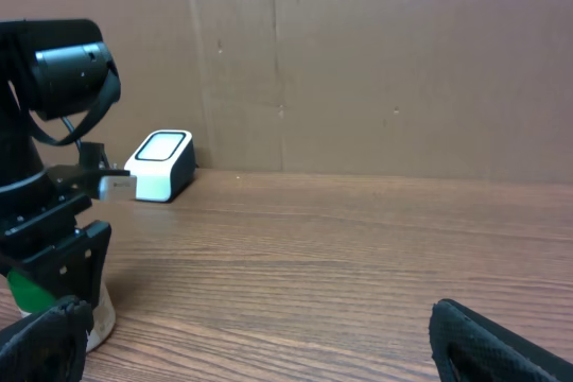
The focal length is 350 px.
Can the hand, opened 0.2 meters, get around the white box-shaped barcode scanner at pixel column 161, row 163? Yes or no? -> yes
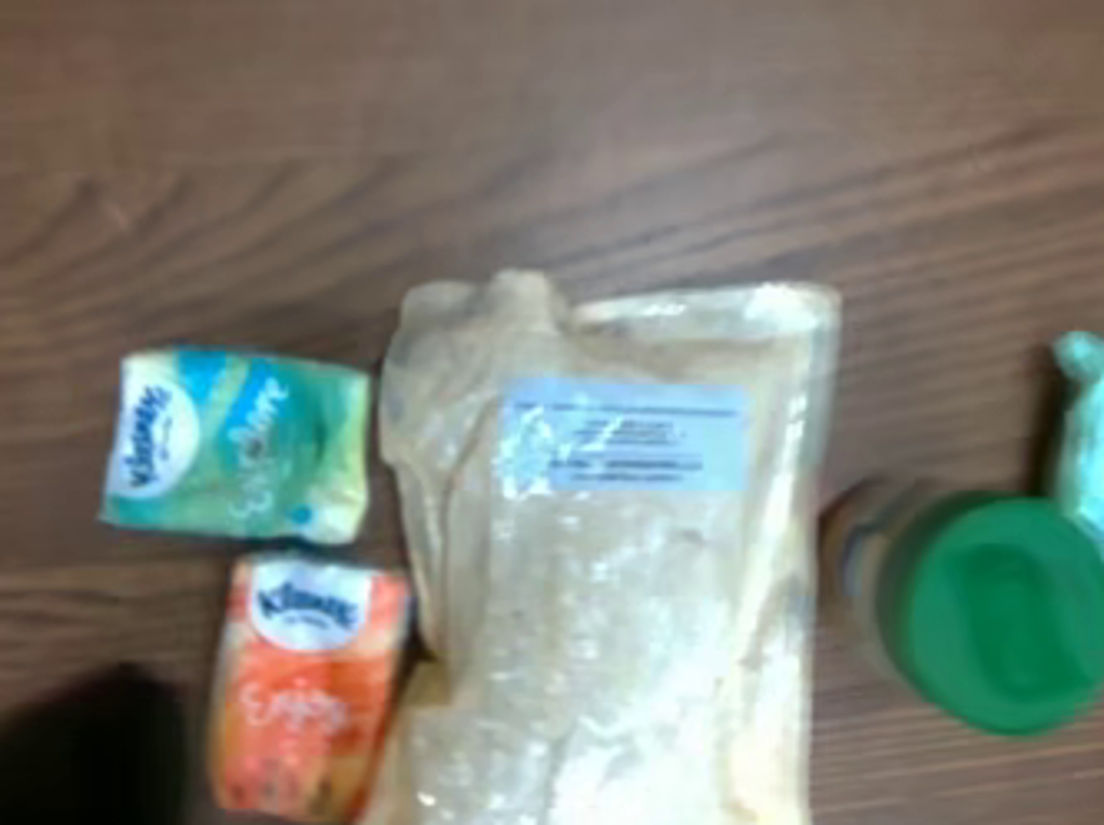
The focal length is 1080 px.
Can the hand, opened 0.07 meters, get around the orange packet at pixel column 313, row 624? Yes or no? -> yes
